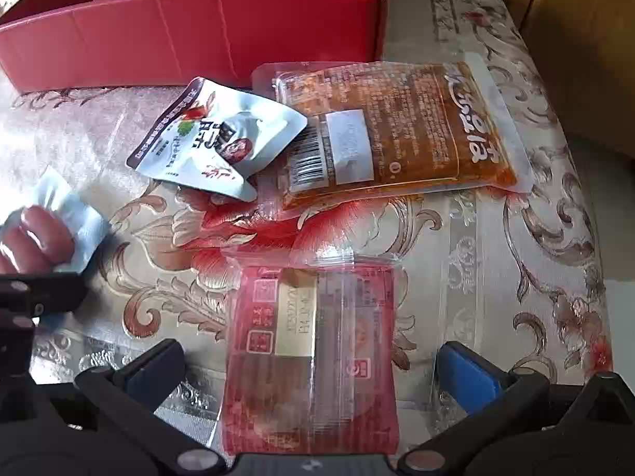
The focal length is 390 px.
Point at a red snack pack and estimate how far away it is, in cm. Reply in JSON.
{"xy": [313, 357], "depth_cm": 12.4}
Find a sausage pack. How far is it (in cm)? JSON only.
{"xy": [43, 233], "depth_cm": 15.6}
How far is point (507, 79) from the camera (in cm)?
21.9
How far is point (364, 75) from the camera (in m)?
0.177
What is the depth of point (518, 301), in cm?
15.7
